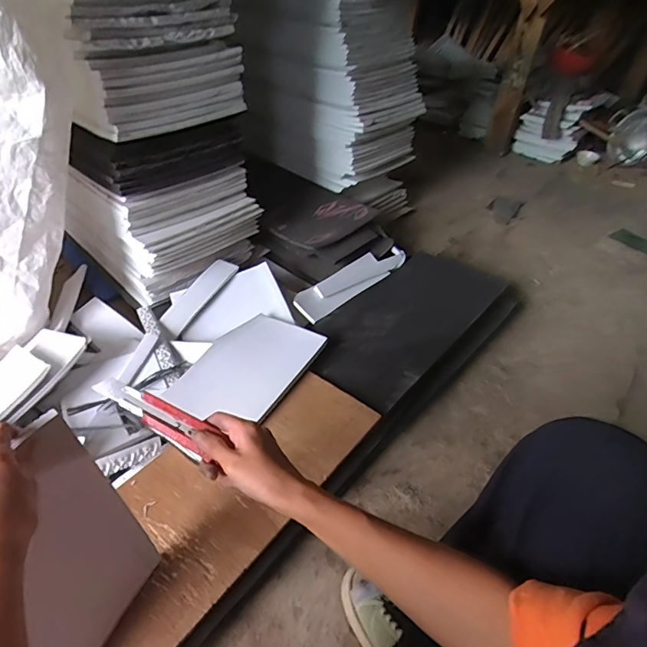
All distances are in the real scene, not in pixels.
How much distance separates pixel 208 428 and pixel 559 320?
3.317 ft

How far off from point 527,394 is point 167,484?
0.74 m

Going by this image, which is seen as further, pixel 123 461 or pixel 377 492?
pixel 377 492

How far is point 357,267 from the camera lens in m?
1.08

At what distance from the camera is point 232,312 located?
3.267 ft

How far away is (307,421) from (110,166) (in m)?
0.57

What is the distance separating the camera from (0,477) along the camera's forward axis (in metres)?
0.33

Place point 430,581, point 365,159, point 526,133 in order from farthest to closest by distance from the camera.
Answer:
point 526,133 → point 365,159 → point 430,581

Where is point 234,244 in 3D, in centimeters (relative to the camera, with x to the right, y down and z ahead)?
(-21.3, -18.9, 106.7)

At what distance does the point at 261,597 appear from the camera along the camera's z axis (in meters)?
0.63

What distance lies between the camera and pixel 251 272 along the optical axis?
102.3cm

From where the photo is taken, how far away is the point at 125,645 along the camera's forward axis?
20.29 inches

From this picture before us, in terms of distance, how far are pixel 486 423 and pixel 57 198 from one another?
34.82 inches

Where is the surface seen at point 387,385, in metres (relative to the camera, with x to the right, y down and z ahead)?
(0.123, 0.118, 0.856)

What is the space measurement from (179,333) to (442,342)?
1.866 ft

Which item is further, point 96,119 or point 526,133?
point 526,133

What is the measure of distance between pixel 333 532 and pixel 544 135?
202.2 centimetres

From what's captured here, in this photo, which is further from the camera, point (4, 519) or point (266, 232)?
point (266, 232)

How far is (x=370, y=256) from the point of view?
1090 millimetres

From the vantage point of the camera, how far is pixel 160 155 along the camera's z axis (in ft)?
2.79

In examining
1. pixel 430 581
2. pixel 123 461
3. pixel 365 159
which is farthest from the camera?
pixel 365 159

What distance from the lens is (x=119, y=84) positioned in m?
0.75

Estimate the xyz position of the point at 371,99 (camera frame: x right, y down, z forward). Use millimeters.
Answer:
(120, -560, 1118)
